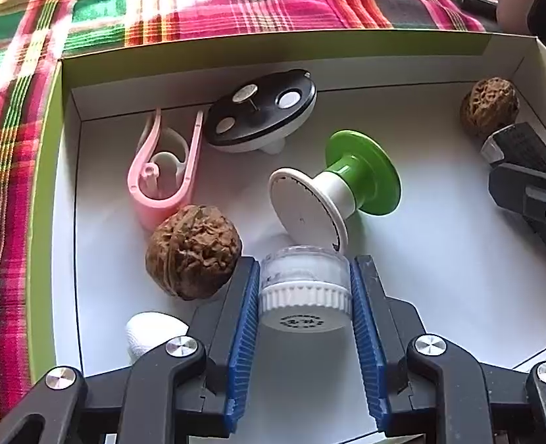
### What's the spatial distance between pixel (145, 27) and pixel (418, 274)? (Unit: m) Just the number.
0.182

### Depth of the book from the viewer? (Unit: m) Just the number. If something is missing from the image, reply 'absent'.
absent

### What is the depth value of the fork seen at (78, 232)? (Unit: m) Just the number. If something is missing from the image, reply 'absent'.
absent

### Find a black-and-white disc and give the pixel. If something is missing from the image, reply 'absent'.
(260, 110)

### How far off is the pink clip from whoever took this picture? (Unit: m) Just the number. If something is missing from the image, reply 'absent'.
0.135

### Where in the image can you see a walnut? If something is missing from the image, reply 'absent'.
(193, 252)

